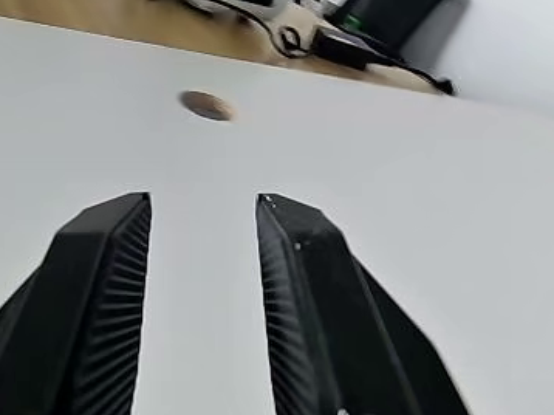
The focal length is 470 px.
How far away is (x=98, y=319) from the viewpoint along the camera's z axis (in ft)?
0.20

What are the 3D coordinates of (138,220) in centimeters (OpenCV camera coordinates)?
(-2.4, 0.2, 7.9)

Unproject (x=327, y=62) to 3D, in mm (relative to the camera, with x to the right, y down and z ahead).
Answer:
(72, -211, 686)

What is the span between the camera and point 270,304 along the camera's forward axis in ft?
0.25

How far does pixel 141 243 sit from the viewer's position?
83mm

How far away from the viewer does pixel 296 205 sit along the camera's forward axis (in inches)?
3.32

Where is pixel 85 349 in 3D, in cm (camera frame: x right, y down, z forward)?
(-2.4, 1.8, 5.7)

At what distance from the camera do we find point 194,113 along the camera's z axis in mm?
354

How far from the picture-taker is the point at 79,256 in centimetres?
6.6

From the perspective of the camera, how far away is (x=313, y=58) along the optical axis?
0.67m

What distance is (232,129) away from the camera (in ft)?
1.17

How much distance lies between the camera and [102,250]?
6.7 centimetres
